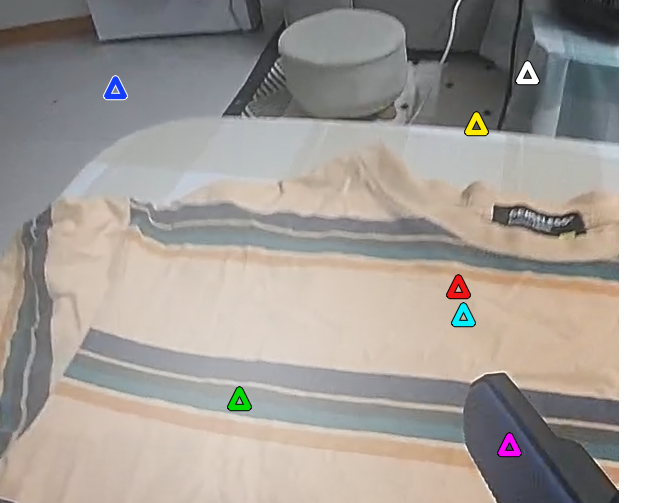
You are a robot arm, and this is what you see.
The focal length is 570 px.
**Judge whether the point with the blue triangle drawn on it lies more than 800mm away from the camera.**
yes

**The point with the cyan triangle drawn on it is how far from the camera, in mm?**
about 291mm

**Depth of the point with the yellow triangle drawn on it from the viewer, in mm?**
about 1288mm

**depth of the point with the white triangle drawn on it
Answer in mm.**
about 780mm

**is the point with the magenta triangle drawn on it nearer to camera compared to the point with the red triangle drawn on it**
yes

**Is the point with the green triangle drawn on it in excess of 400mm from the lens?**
no

